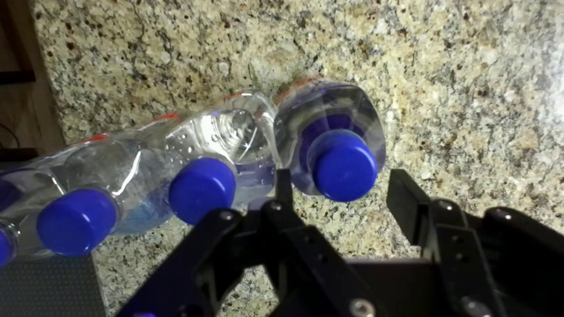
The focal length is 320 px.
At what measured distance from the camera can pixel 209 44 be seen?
0.300 m

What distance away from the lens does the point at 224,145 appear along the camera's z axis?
6.96 inches

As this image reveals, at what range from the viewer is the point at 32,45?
3.742 feet

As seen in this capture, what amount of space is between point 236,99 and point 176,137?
2.17 inches

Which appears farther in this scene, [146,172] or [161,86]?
[161,86]

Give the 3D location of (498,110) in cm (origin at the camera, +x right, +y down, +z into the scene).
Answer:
(20.7, -4.8, 31.3)

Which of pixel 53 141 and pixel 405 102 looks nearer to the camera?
pixel 405 102

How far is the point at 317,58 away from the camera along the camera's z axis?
0.302m

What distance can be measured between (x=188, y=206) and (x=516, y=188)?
0.342m

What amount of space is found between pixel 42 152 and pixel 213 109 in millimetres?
1385

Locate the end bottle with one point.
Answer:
[328,116]

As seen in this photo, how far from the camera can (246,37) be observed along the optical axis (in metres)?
0.297

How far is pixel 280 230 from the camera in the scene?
105 millimetres

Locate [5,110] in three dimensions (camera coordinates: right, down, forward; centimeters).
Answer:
(-104.2, -18.4, 120.9)

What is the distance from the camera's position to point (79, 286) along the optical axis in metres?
0.432

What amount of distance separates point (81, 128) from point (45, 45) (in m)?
0.082

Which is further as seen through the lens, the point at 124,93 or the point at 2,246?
the point at 124,93

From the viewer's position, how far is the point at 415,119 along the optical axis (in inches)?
12.49
